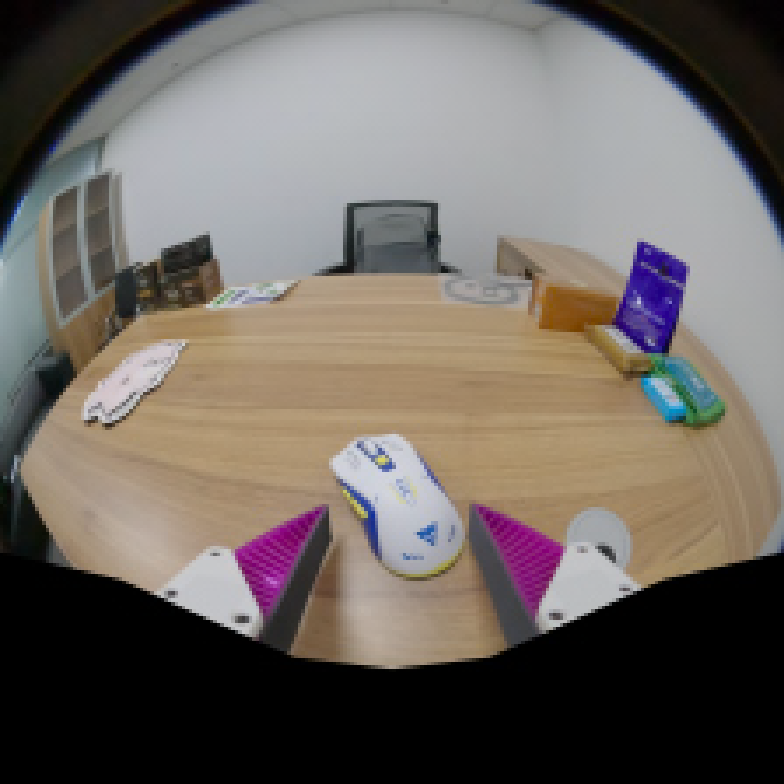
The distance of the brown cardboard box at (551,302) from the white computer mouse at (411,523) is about 16.0 in.
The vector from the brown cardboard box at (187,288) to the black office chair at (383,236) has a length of 31.9 in.
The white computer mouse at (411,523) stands 1.4 in high.
